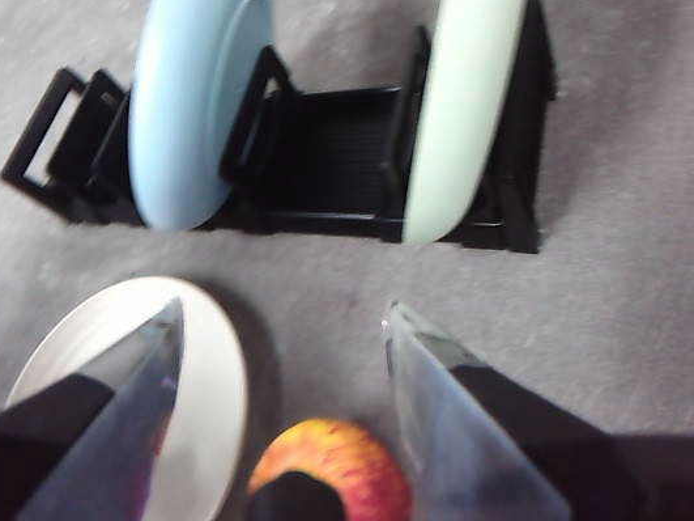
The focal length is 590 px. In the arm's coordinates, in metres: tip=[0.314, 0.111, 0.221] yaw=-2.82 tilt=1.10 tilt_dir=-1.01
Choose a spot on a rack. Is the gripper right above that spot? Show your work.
Rack: at (335, 161)
Going straight down, the gripper lands at: (467, 509)
Gap right in the picture ≈ -0.048 m
Gap up in the picture ≈ 0.226 m
Picture right, in the arm's axes = (cos(yaw), sin(yaw)) = (cos(-2.82), sin(-2.82)) = (-0.949, -0.316)
Picture up, in the arm's axes = (-sin(yaw), cos(yaw)) = (0.316, -0.949)
Move = gap right · picture right + gap up · picture up = -0.048 · (-0.949, -0.316) + 0.226 · (0.316, -0.949) = (0.117, -0.199) m
Goal = tip + move = (0.314, 0.111) + (0.117, -0.199) = (0.431, -0.088) m
Distance to move = √(0.117² + (-0.199)²) = 0.231 m
Lined up (within 0.02 m)? 0.231 ≥ 0.02, so no
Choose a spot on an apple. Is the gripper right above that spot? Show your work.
Apple: at (332, 469)
Going straight down, the gripper lands at: (467, 509)
Gap right in the picture ≈ -0.045 m
Gap up in the picture ≈ 0.008 m
Picture right, in the arm's axes = (cos(yaw), sin(yaw)) = (cos(-2.82), sin(-2.82)) = (-0.949, -0.316)
Picture up, in the arm's axes = (-sin(yaw), cos(yaw)) = (0.316, -0.949)
Move = gap right · picture right + gap up · picture up = -0.045 · (-0.949, -0.316) + 0.008 · (0.316, -0.949) = (0.045, 0.007) m
Goal = tip + move = (0.314, 0.111) + (0.045, 0.007) = (0.359, 0.118) m
Distance to move = √(0.045² + 0.007²) = 0.046 m
Lined up (within 0.02 m)? 0.046 ≥ 0.02, so no
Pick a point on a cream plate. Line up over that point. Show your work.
Cream plate: at (211, 403)
Going straight down, the gripper lands at: (467, 509)
Gap right in the picture ≈ -0.145 m
Gap up in the picture ≈ 0.069 m
Picture right, in the arm's axes = (cos(yaw), sin(yaw)) = (cos(-2.82), sin(-2.82)) = (-0.949, -0.316)
Picture up, in the arm's axes = (-sin(yaw), cos(yaw)) = (0.316, -0.949)
Move = gap right · picture right + gap up · picture up = -0.145 · (-0.949, -0.316) + 0.069 · (0.316, -0.949) = (0.159, -0.020) m
Goal = tip + move = (0.314, 0.111) + (0.159, -0.020) = (0.473, 0.091) m
Distance to move = √(0.159² + (-0.020)²) = 0.160 m
Lined up already (within 0.02 m)? 0.160 ≥ 0.02, so no
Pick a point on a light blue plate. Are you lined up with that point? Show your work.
Light blue plate: at (196, 70)
Going straight down, the gripper lands at: (467, 509)
Gap right in the picture ≈ -0.071 m
Gap up in the picture ≈ 0.175 m
Picture right, in the arm's axes = (cos(yaw), sin(yaw)) = (cos(-2.82), sin(-2.82)) = (-0.949, -0.316)
Picture up, in the arm's axes = (-sin(yaw), cos(yaw)) = (0.316, -0.949)
Move = gap right · picture right + gap up · picture up = -0.071 · (-0.949, -0.316) + 0.175 · (0.316, -0.949) = (0.123, -0.144) m
Goal = tip + move = (0.314, 0.111) + (0.123, -0.144) = (0.437, -0.033) m
Distance to move = √(0.123² + (-0.144)²) = 0.189 m
Lined up (within 0.02 m)? 0.189 ≥ 0.02, so no
